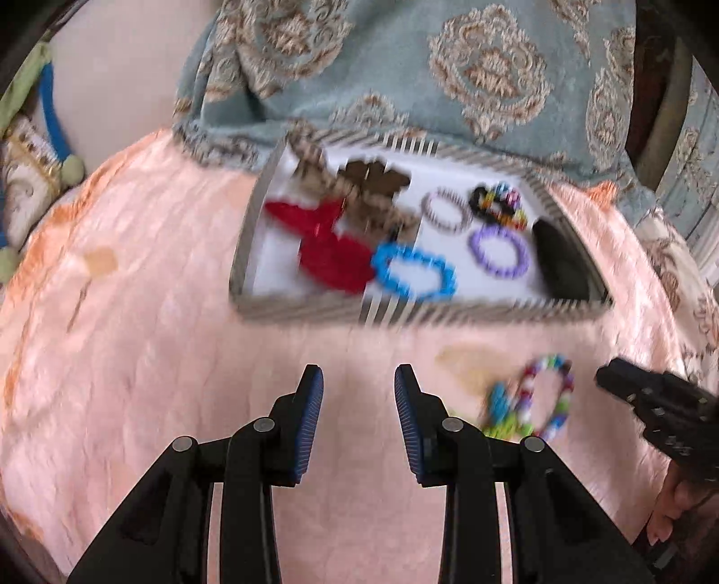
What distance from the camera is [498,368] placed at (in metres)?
0.180

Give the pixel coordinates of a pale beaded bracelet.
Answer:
(447, 210)

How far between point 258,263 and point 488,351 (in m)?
0.186

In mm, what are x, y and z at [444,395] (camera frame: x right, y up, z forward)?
(55, -61, 165)

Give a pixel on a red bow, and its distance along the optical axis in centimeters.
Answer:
(323, 242), 18.4 centimeters

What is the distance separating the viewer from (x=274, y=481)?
6.2 cm

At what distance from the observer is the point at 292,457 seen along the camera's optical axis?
6.6 centimetres

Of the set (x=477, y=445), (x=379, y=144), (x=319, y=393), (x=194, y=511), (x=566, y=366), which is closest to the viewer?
(x=194, y=511)

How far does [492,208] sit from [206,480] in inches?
13.04

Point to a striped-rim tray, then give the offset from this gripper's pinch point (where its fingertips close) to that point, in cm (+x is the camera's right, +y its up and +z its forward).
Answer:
(310,310), offset (-2.9, 2.9, 3.1)

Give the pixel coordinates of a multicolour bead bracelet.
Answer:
(546, 395)

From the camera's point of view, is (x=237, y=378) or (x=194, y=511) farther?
(x=237, y=378)

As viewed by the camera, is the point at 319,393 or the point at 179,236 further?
the point at 179,236

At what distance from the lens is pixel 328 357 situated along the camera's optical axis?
17.0 cm

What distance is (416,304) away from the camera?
159 millimetres

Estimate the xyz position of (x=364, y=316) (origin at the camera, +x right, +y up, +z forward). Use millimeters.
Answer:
(3, -9, 170)

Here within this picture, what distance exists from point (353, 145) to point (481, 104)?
220 millimetres

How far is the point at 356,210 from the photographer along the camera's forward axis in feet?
0.704

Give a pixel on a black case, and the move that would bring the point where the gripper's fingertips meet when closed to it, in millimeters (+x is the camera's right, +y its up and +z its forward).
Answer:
(561, 260), offset (195, 74, 83)

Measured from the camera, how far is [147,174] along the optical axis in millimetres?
269

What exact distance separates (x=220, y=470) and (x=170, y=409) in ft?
0.336

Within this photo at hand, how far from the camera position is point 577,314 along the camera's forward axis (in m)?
0.190

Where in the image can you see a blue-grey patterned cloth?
(404, 68)
